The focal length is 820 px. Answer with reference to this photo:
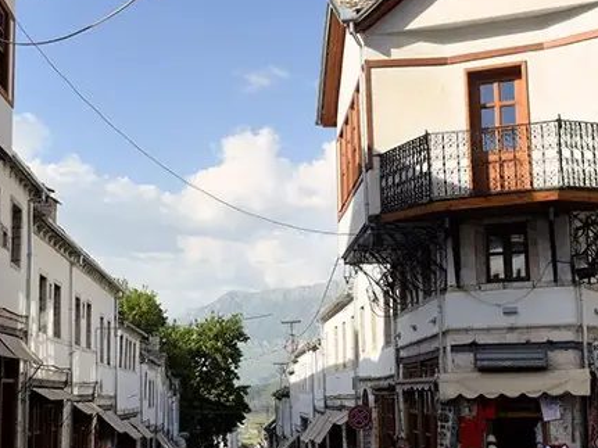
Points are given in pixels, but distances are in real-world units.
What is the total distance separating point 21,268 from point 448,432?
34.1 feet

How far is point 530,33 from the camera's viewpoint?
14563 millimetres

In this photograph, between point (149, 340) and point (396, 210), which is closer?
point (396, 210)

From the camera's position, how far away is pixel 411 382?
15.4 m

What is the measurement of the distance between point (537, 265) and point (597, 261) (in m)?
1.32

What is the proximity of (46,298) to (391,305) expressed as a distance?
28.8 ft

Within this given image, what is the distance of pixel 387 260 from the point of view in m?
16.5

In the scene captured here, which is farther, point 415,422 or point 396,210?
point 415,422

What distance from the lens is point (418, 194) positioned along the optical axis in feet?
44.4

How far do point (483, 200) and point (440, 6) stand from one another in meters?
3.97

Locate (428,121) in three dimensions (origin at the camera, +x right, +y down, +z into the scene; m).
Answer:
(2.28, -1.80, 14.73)

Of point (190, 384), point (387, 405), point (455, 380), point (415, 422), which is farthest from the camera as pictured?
point (190, 384)

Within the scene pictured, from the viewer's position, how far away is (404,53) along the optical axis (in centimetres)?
1500

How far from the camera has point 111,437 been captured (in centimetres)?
2756

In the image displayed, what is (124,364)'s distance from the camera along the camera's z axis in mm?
32368

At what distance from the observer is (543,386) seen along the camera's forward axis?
40.3ft

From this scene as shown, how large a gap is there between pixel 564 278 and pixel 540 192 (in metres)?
1.55

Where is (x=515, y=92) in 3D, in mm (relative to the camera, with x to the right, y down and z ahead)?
(3784, -2286, 14638)

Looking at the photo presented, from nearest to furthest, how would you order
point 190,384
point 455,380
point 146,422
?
point 455,380, point 146,422, point 190,384

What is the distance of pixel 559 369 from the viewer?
1287 cm

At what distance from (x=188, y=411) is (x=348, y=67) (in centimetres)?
4223

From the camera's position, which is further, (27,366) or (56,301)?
(56,301)

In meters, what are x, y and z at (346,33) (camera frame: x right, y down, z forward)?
(1.00, -3.98, 17.74)
